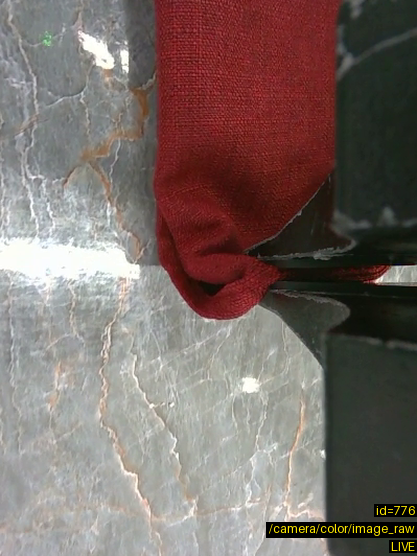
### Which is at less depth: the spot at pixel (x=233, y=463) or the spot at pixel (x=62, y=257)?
The spot at pixel (x=62, y=257)

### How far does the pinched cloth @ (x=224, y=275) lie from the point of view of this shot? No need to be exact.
About 13 centimetres

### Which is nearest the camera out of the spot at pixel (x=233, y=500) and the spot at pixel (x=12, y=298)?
The spot at pixel (x=12, y=298)

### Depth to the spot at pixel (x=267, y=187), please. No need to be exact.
About 16 centimetres

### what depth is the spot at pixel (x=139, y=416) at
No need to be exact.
About 17 centimetres

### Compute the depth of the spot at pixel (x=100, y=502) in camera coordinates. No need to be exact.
About 17 centimetres

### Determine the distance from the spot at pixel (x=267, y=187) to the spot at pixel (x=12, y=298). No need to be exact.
About 10 centimetres

